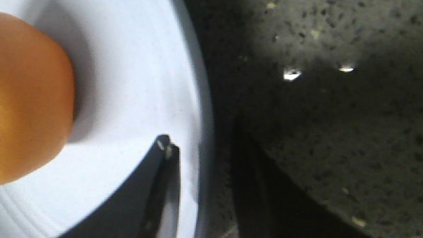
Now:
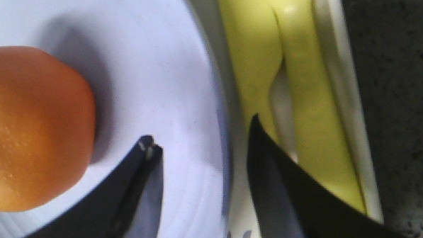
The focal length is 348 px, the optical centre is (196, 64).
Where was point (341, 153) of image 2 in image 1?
out of view
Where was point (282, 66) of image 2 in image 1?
out of view
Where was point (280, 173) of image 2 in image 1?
on the gripper
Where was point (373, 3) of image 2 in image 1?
out of view
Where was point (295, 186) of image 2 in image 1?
on the gripper
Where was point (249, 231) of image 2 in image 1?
out of view
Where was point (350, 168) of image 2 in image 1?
out of view
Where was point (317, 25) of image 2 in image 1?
out of view
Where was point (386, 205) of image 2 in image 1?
out of view
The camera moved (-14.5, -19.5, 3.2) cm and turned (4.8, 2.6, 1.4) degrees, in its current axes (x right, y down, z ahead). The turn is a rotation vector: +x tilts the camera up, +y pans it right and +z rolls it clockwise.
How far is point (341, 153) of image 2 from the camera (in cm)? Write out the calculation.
Match in image 1: out of view, so can't triangulate
Depth by eye ~ 12.0 cm
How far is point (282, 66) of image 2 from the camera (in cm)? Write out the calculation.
Match in image 1: out of view, so can't triangulate
Depth by eye ~ 13.0 cm
